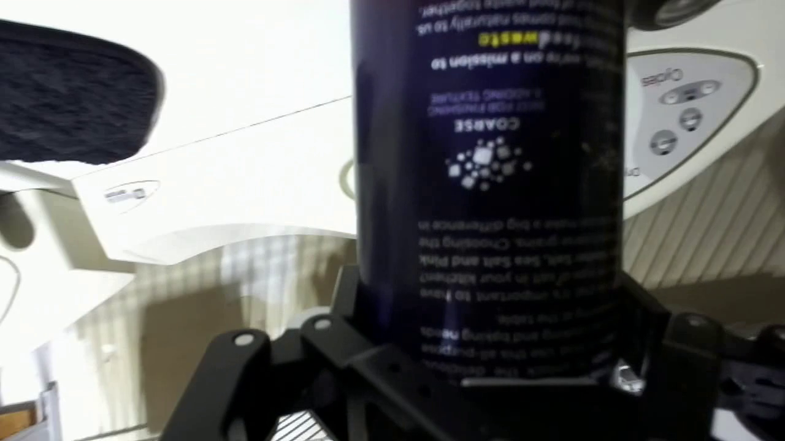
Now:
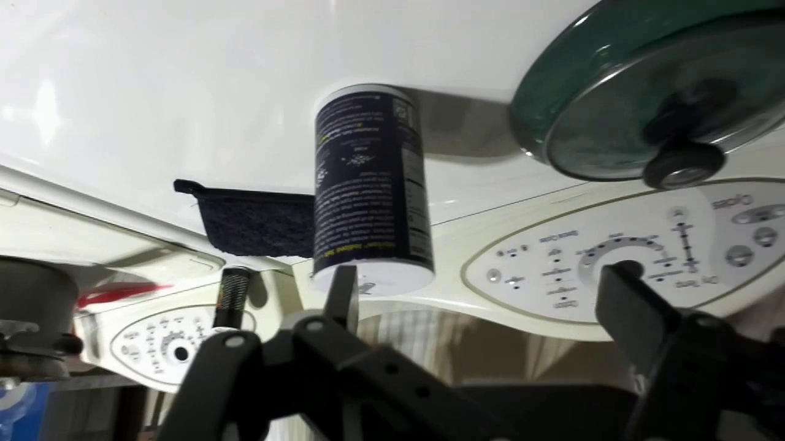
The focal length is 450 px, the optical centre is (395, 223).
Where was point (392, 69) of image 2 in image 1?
out of view
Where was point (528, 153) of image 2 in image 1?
out of view
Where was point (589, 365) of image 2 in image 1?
hidden
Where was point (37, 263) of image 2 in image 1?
out of view
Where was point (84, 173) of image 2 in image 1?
out of view
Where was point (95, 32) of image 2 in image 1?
out of view
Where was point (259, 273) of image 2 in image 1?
[12, 194]
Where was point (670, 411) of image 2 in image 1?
on the gripper
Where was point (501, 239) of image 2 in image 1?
hidden
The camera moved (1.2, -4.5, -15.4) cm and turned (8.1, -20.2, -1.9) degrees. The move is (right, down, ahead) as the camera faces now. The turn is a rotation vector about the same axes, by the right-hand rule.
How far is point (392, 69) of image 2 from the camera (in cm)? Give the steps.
Same point in image 1: out of view, so can't triangulate
Depth ≈ 31.5 cm
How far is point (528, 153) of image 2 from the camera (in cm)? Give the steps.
Same point in image 1: out of view, so can't triangulate
Depth ≈ 40.3 cm
